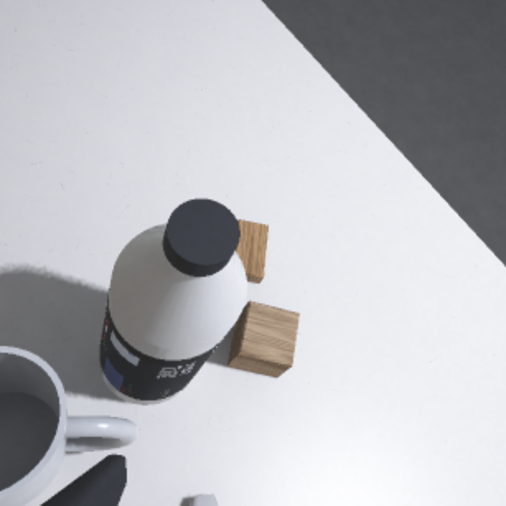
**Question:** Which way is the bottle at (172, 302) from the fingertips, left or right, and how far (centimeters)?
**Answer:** 7.1 cm left.

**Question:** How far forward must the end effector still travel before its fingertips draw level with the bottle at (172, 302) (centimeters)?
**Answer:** 12.7 cm.

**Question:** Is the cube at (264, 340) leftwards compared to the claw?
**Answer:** Yes.

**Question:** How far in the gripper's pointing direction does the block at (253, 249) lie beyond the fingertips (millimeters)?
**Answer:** 315 mm.

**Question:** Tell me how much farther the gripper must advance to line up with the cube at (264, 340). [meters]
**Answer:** 0.251 m.

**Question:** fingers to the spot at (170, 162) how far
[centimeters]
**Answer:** 37.8 cm.

